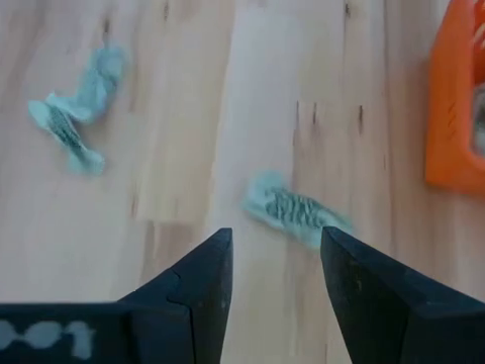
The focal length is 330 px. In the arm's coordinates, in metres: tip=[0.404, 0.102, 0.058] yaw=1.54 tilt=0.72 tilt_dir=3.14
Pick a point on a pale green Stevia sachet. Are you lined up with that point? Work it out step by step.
Pale green Stevia sachet: pixel (292, 212)
Where the gripper would land if lowered straight down: (273, 265)
Error right in the image ~ 0.009 m
Error up in the image ~ 0.024 m
Image right, in the arm's axes = (cos(yaw), sin(yaw)) = (cos(1.54), sin(1.54)) = (0.031, 1.000)
Image up, in the arm's axes = (-sin(yaw), cos(yaw)) = (-1.000, 0.031)
Move = error right * image right + error up * image up = 0.009 * (0.031, 1.000) + 0.024 * (-1.000, 0.031) = (-0.024, 0.010) m
Target = tip + move = (0.404, 0.102) + (-0.024, 0.010) = (0.380, 0.112) m
Distance to move = sqrt((-0.024)**2 + 0.010**2) = 0.026 m
Lined up (within 0.02 m)? 0.026 >= 0.02, so no
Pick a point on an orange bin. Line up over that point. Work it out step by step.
Orange bin: pixel (481, 20)
Where the gripper would land if lowered straight down: (273, 265)
Error right in the image ~ 0.116 m
Error up in the image ~ 0.127 m
Image right, in the arm's axes = (cos(yaw), sin(yaw)) = (cos(1.54), sin(1.54)) = (0.031, 1.000)
Image up, in the arm's axes = (-sin(yaw), cos(yaw)) = (-1.000, 0.031)
Move = error right * image right + error up * image up = 0.116 * (0.031, 1.000) + 0.127 * (-1.000, 0.031) = (-0.123, 0.120) m
Target = tip + move = (0.404, 0.102) + (-0.123, 0.120) = (0.281, 0.222) m
Distance to move = sqrt((-0.123)**2 + 0.120**2) = 0.172 m
Lined up already (within 0.02 m)? 0.172 >= 0.02, so no
